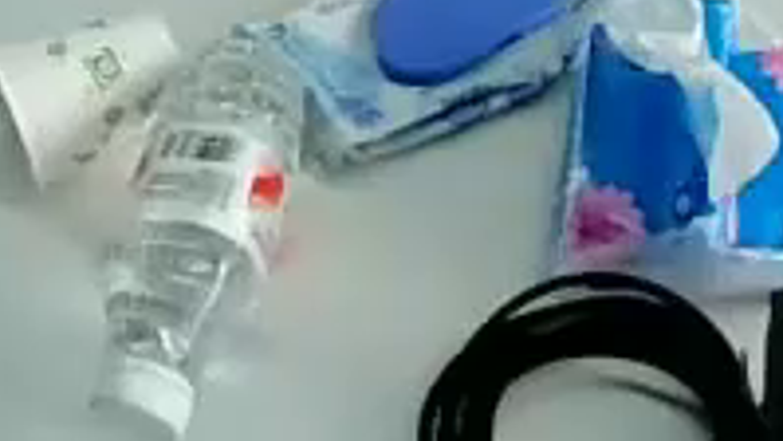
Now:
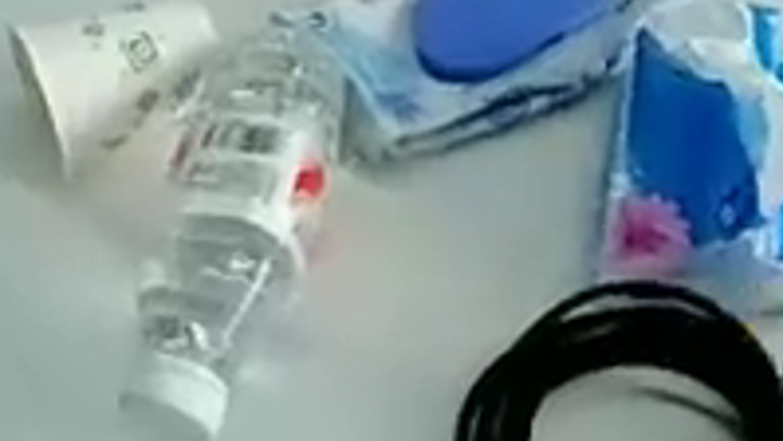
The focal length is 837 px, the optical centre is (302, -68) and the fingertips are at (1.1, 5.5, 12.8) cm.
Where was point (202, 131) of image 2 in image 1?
[162, 142]
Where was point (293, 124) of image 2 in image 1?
[248, 132]
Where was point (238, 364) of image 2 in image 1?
[201, 365]
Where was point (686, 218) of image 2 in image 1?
[641, 208]
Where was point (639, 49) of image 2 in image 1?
[593, 45]
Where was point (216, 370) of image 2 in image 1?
[181, 371]
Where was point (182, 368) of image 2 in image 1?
[148, 370]
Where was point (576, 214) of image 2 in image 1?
[537, 209]
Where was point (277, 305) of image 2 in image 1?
[237, 307]
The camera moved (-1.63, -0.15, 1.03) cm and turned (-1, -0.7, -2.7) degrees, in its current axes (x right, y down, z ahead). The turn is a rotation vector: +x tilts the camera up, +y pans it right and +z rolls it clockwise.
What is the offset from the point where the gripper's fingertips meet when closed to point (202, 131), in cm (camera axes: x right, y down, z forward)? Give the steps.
In image 1: (162, 142)
Lens distortion: small
Corrected for the turn = (162, 142) rotated by (1, 0.7, 2.7) degrees = (164, 120)
Shift in x = 164 - 202 = -38 px
Pixels from centre = 164 - 302 = -138 px
Depth = (focal length × move right - pixels from centre × move ahead) / shift = (837 × (-1.63) - (-138) × 1.03) / (-38) = (-1364.31 - (-142.14)) / (-38) = -1222.17 / (-38) = 32.2 cm
Right of the camera ≈ -3.9 cm
Down from the camera ≈ 7.9 cm
Offset = (right, down, depth) - fingertips = (-3.9, 7.9, 32.2) - (1.1, 5.5, 12.8) = (-5.0, 2.4, 19.4) cm
If I closed now, would that point be between the fingertips? no
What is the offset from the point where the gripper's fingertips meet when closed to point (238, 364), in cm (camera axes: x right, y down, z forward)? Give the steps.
In image 1: (201, 365)
Lens distortion: too large to triangulate
Depth ≈ 27.1 cm
Right of the camera ≈ -2.3 cm
Down from the camera ≈ 15.5 cm
Offset = (right, down, depth) - fingertips = (-2.3, 15.5, 27.1) - (1.1, 5.5, 12.8) = (-3.4, 10.0, 14.3) cm
If I closed now, would that point be between the fingertips? no
